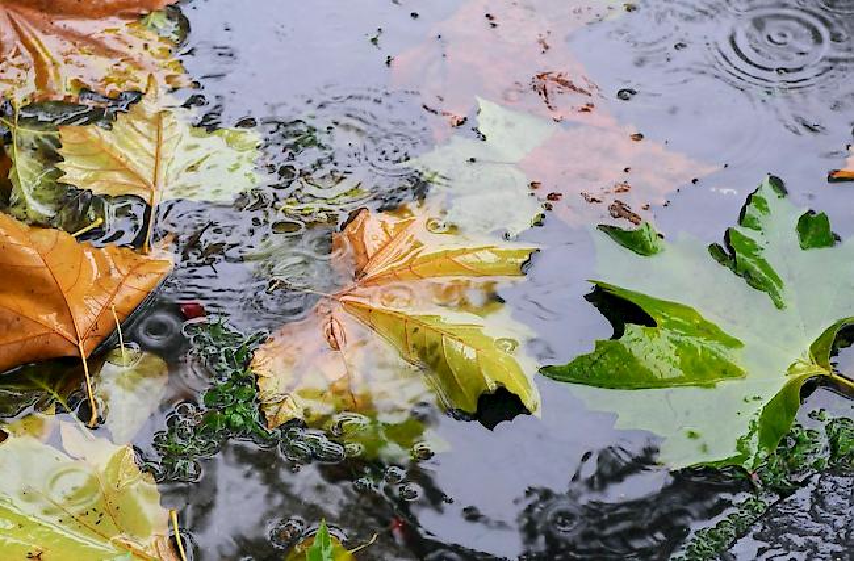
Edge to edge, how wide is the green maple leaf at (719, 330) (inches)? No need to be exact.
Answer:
6 in
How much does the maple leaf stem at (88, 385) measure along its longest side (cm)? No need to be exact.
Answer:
5 cm
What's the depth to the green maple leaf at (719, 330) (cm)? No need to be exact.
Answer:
71 cm
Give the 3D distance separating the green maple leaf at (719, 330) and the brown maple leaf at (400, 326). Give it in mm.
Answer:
164 mm
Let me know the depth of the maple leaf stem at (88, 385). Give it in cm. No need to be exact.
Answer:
72 cm
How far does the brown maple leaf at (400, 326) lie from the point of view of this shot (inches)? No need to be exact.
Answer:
29 in
